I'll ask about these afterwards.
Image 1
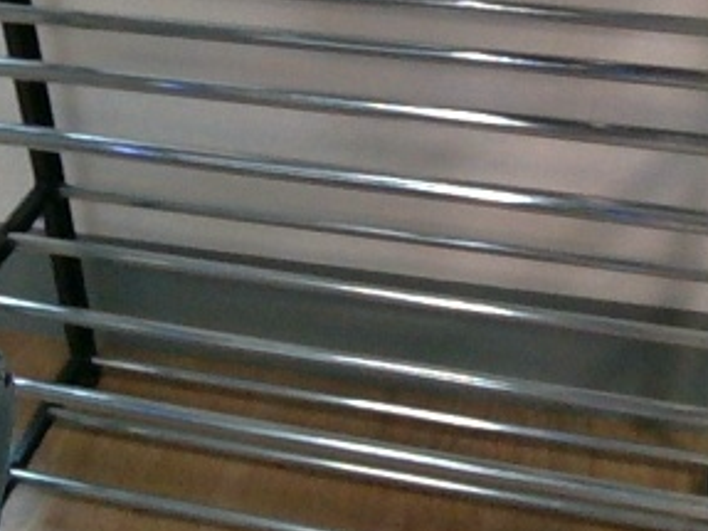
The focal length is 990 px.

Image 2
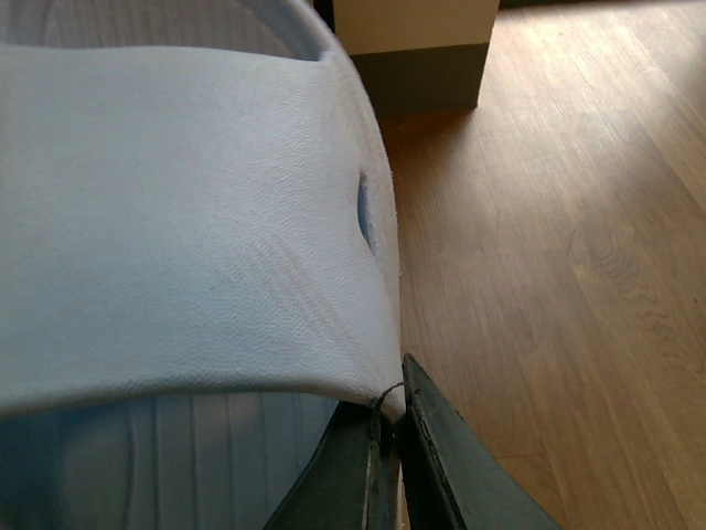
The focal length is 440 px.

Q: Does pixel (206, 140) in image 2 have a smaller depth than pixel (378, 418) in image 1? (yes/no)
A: Yes
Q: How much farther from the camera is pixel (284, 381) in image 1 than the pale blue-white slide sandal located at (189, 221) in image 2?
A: 28.9in
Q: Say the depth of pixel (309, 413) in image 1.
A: 31.2in
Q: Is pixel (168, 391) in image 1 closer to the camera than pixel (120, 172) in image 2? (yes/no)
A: No
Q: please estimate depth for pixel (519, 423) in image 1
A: 30.5in
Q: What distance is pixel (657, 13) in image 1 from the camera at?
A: 21.5in
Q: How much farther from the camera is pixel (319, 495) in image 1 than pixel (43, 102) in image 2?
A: 25.2in
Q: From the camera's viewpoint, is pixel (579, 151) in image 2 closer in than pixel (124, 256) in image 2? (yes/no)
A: No
